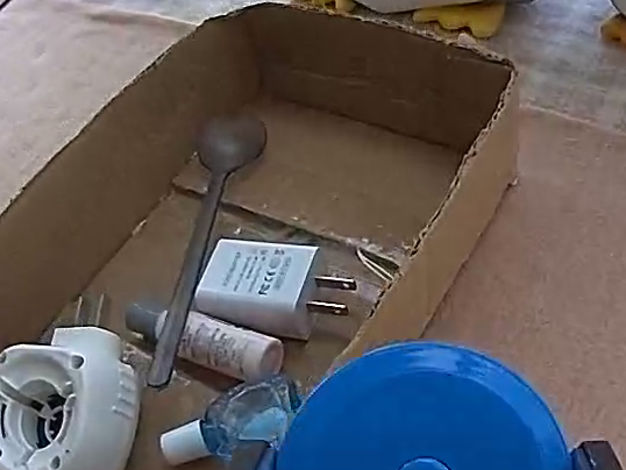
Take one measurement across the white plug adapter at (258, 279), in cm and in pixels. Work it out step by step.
Physical size ≈ 6.0 cm
Opposite edges: (206, 265), (344, 304)
Size in pixels = sqrt((344 - 206)^2 + (304 - 265)^2) = 143 px
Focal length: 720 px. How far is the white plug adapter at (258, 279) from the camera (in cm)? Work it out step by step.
Depth = focal length * physical size / size in pixels = 720 * 6.0 / 143 = 30.2 cm
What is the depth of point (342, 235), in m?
0.322
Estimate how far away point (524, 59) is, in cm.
40.6
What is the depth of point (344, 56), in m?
0.347
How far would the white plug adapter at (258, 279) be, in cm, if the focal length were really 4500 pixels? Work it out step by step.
Depth = focal length * physical size / size in pixels = 4500 * 6.0 / 143 = 188.8 cm
